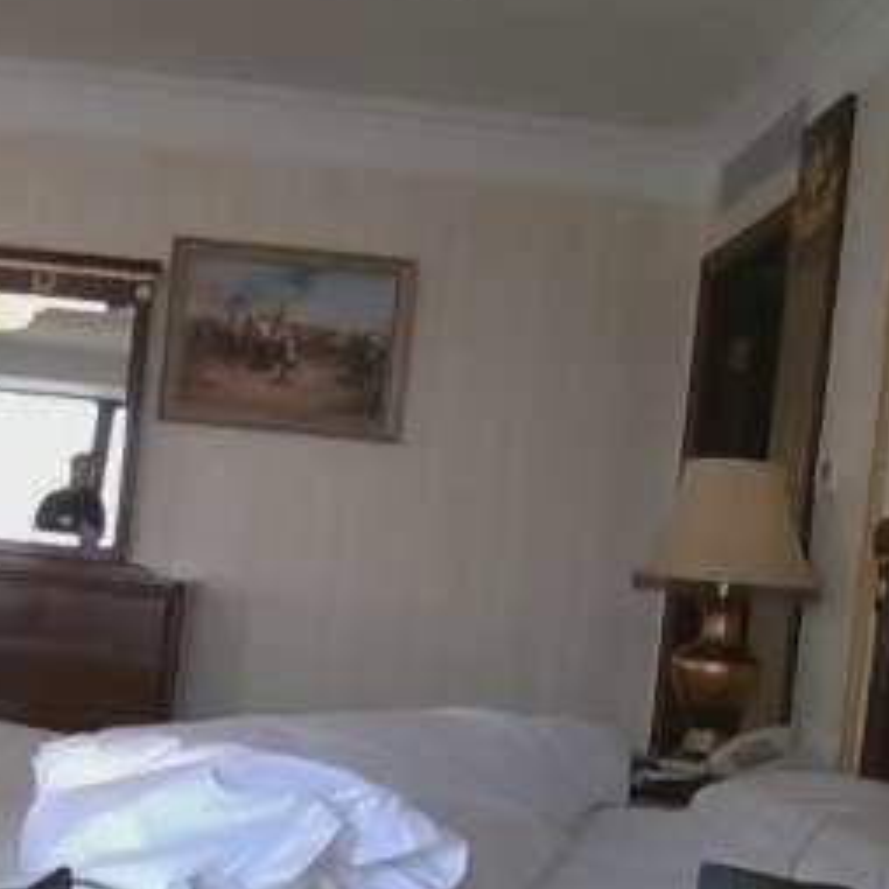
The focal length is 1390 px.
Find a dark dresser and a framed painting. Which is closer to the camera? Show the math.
Dark dresser: pixel (54, 645), depth ≈ 395.8 cm
Framed painting: pixel (288, 341), depth ≈ 440.4 cm
Depths: 395.8 < 440.4
Closer: dark dresser
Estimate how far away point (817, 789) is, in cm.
238.1
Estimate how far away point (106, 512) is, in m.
4.380
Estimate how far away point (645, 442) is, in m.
4.443
